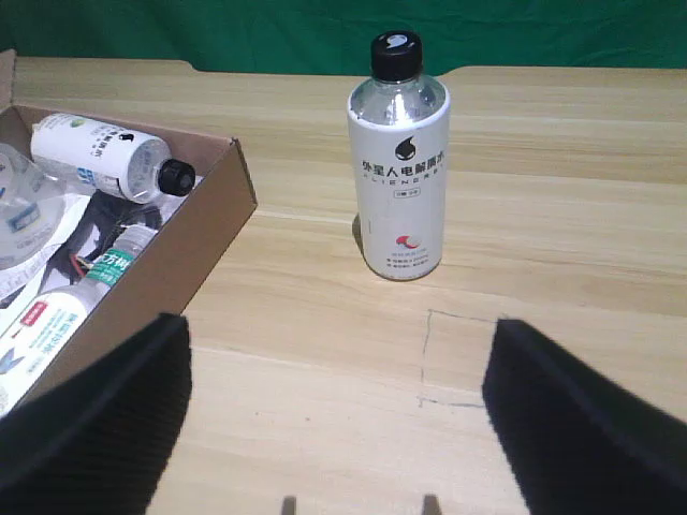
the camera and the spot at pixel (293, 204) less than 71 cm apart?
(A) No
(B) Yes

(B) Yes

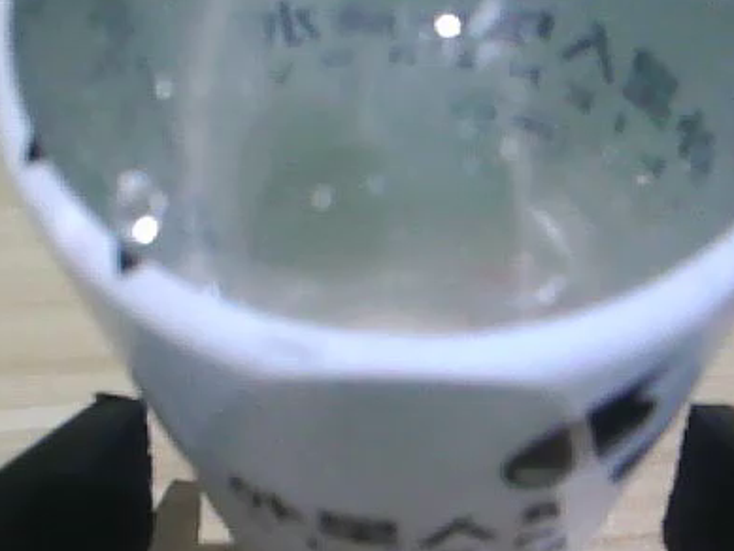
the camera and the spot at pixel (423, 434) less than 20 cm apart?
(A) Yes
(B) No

(A) Yes

